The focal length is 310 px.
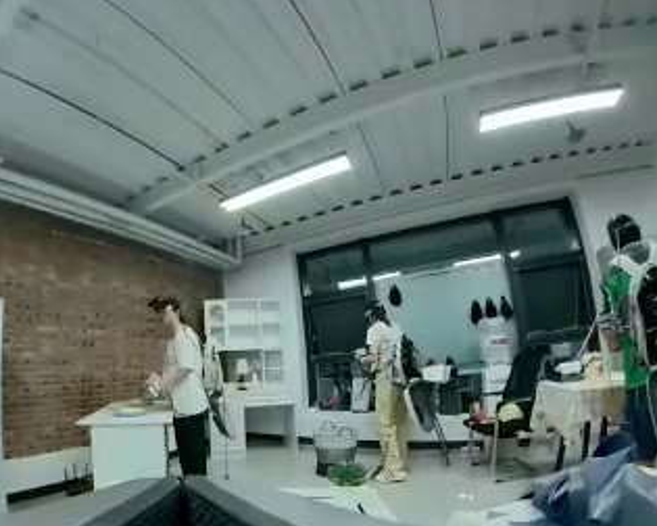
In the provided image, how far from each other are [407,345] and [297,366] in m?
1.531

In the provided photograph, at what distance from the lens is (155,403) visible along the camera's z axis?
2.083m

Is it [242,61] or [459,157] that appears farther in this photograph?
[459,157]

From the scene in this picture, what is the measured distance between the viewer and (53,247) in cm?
202.6

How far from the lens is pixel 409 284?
4139mm

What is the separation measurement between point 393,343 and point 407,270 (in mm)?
1540

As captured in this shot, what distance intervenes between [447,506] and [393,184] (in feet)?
10.240

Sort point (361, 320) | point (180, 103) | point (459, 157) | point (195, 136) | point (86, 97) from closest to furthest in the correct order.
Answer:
1. point (86, 97)
2. point (180, 103)
3. point (195, 136)
4. point (459, 157)
5. point (361, 320)

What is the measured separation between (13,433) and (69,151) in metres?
2.377

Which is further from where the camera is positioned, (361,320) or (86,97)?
(361,320)

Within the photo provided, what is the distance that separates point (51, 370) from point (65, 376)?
158 mm

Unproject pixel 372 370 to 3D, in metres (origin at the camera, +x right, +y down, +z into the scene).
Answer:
(0.411, 0.900, 2.772)

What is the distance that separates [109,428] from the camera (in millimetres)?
1342

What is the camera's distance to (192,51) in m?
1.680

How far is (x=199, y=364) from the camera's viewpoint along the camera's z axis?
198.9cm

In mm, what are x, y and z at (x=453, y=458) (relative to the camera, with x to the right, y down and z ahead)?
(1374, 1801, 2947)

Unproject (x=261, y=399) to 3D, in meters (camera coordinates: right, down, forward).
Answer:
(-0.666, 1.516, 3.296)

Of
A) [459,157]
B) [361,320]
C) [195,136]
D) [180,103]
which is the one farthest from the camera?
[361,320]

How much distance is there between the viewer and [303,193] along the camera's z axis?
366.5cm

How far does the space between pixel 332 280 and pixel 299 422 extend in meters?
1.878

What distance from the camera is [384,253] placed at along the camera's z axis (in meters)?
4.302

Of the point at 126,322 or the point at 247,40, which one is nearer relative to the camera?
the point at 247,40

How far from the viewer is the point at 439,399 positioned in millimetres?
3485
